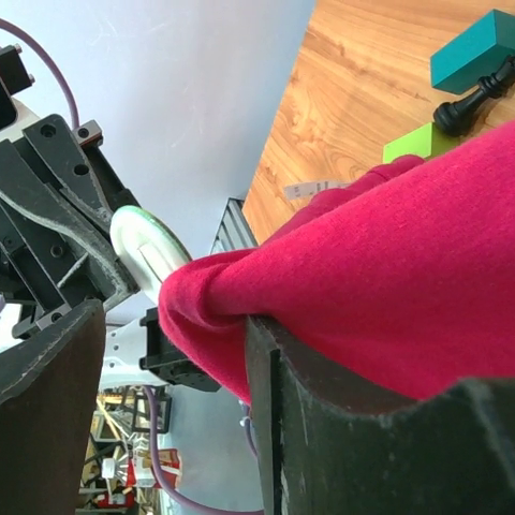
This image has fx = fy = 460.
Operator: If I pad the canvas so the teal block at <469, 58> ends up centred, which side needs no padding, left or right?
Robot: left
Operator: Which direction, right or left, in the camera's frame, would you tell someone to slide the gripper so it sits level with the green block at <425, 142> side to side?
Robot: right
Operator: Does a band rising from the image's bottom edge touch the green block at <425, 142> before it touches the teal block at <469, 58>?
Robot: yes
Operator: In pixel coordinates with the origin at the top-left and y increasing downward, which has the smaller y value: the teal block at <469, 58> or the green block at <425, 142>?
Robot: the teal block
